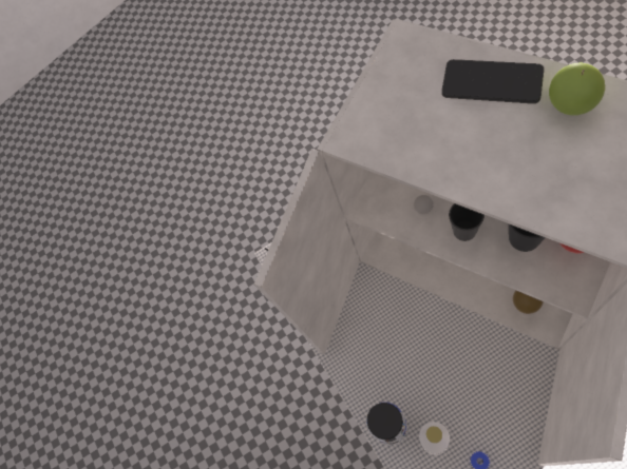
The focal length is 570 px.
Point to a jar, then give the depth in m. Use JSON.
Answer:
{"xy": [386, 423], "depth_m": 1.159}

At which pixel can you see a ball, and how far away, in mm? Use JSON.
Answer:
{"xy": [526, 303], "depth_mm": 1274}

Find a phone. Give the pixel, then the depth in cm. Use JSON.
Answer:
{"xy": [493, 81], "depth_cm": 93.3}

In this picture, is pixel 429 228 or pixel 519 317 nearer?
pixel 429 228

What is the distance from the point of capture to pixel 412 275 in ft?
4.636

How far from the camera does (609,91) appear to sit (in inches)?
35.25

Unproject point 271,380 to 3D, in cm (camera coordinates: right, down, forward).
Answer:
(-17.1, 60.0, 232.0)

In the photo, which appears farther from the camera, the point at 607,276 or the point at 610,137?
the point at 607,276

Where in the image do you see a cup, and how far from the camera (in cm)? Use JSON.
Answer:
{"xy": [464, 221], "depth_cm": 114.5}

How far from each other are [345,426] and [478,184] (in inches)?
61.29

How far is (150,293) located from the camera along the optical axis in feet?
8.475

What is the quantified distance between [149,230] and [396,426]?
1.875 meters

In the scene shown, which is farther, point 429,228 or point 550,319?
point 550,319

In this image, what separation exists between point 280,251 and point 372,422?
0.469 m

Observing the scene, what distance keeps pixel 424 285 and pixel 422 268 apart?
0.044 meters

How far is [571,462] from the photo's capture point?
92.1 centimetres

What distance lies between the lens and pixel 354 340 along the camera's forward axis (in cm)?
138.8

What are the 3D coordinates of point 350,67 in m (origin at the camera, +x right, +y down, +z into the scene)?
(0.186, -0.830, 2.846)

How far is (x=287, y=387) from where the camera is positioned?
229.7cm

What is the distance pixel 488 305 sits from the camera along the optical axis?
1.349m

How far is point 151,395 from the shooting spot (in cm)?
239.6
